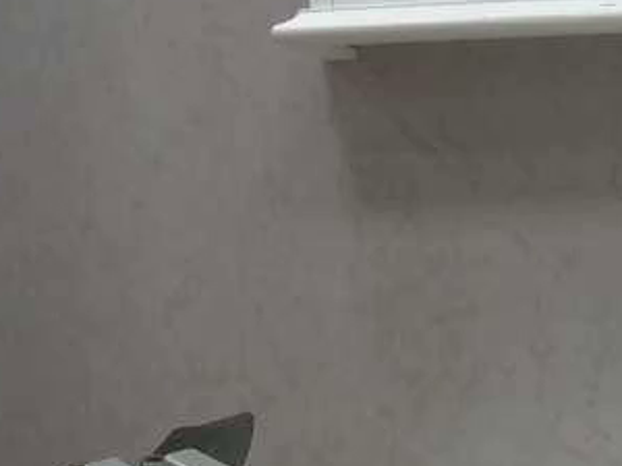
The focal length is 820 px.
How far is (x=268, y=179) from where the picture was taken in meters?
0.675

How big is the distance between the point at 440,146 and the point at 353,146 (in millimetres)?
70

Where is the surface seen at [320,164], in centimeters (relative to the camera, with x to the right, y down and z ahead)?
(0.9, -5.5, 66.3)

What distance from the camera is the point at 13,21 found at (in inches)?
28.06

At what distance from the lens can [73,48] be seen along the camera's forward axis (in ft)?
2.305

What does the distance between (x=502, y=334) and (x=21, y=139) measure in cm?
43.7

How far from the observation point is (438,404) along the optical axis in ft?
2.177

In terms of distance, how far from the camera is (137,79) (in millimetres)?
692

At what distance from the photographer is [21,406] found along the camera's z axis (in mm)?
756

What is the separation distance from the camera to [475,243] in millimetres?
643

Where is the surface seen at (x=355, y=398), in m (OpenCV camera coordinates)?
(0.038, 0.139, 0.680)

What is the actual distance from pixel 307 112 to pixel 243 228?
110 millimetres

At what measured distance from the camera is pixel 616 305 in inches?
24.37

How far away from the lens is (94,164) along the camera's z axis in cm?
71.0

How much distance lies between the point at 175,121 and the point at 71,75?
98 millimetres

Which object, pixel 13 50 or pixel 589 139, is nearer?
pixel 589 139

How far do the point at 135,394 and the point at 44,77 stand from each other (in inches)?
11.04

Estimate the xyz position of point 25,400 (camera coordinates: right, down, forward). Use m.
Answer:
(-0.251, 0.150, 0.754)

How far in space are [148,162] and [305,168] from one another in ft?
0.441
